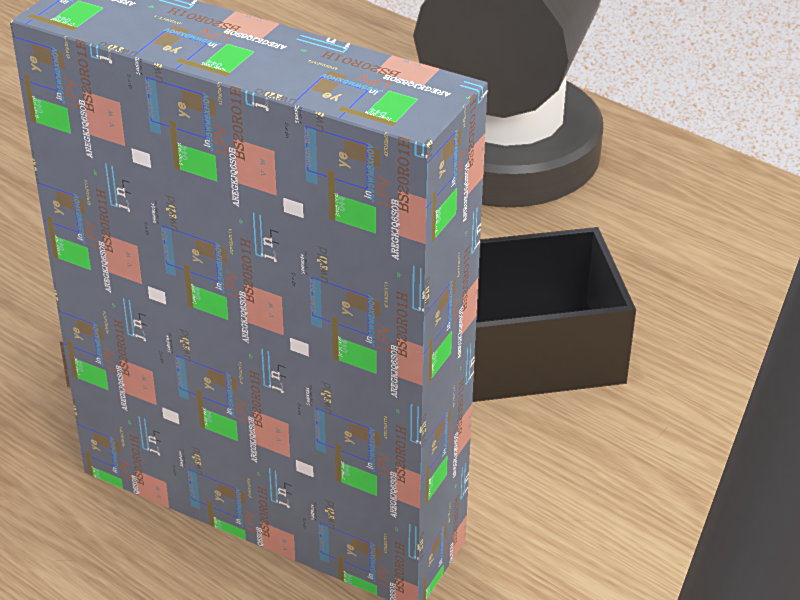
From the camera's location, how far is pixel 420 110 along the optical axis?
2.205ft

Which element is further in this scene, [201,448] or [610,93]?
[610,93]

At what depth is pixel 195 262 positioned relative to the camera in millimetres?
762

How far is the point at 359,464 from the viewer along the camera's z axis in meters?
0.789

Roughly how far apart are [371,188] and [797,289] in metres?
0.275

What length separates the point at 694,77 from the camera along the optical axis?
103.19 inches

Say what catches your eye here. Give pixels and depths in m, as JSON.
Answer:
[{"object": "bin", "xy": [552, 339], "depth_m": 0.940}]

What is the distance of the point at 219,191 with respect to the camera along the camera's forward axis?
0.726 metres

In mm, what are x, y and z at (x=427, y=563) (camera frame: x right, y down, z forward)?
(14, 135, 825)

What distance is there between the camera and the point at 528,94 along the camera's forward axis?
3.471 ft

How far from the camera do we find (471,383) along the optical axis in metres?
0.799

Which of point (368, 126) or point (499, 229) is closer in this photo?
point (368, 126)

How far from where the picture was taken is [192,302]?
0.780 meters

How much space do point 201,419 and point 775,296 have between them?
16.09 inches

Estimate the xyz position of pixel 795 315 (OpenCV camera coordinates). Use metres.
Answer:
(0.107, 0.004, 0.436)

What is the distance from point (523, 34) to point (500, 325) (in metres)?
0.214

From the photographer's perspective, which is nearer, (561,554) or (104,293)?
(104,293)

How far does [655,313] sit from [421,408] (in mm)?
323
